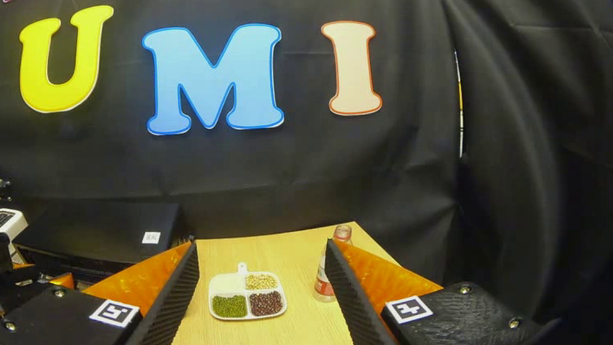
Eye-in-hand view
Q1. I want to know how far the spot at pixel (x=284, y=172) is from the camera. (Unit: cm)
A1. 71.4 cm

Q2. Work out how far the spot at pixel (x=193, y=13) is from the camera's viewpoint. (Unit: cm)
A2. 49.9 cm

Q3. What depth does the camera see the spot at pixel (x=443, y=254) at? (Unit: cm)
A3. 97.7 cm

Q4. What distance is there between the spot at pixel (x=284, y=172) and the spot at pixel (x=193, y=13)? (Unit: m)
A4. 0.545 m

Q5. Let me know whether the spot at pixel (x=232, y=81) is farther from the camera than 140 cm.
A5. Nope

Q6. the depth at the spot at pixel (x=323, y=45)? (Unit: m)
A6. 0.642 m

